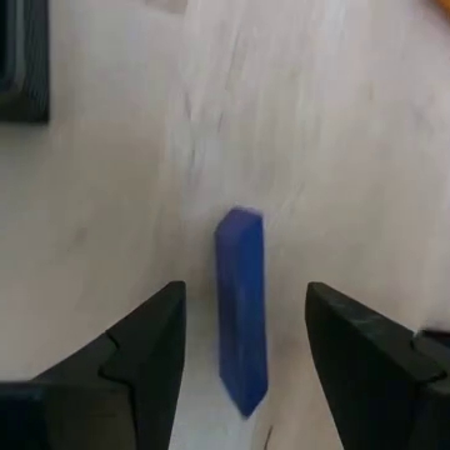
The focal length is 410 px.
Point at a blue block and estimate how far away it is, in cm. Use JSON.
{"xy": [240, 306], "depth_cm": 10.2}
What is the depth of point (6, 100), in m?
0.070
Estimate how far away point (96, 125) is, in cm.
10.2
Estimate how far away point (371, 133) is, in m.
0.119
